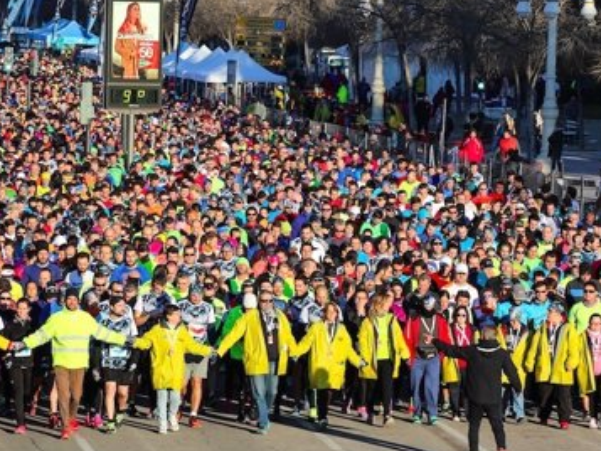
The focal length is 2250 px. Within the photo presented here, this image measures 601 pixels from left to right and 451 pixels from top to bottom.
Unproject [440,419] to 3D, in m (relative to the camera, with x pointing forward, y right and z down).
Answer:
(20.91, 1.30, 1.81)

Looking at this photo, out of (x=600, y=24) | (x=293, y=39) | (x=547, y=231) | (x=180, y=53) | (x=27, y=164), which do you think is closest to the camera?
(x=547, y=231)

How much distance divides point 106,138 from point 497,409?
2860cm

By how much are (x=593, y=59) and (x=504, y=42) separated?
4695 millimetres

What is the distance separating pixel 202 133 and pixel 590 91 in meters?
26.6

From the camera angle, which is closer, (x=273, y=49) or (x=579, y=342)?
(x=579, y=342)

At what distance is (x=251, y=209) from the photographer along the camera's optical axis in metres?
28.4

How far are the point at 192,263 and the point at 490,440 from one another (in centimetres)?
450

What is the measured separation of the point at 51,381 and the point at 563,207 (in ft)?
43.2

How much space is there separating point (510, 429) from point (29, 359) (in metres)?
4.37

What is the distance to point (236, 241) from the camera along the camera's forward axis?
24669mm

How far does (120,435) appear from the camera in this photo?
64.9 ft

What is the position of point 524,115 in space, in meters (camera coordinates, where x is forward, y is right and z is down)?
(63.43, 6.33, -3.12)

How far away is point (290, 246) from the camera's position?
84.2ft

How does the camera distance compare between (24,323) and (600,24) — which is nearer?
(24,323)

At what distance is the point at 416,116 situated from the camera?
58.7 meters

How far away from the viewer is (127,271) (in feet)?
73.5

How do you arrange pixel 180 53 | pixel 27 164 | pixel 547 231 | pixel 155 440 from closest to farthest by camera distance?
pixel 155 440, pixel 547 231, pixel 27 164, pixel 180 53

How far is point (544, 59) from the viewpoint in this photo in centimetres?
5524

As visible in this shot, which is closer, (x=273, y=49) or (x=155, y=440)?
(x=155, y=440)

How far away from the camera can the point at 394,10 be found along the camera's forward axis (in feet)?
199

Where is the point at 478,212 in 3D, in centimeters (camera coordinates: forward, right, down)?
(2980, 237, -17)

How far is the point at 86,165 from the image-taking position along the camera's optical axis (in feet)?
119
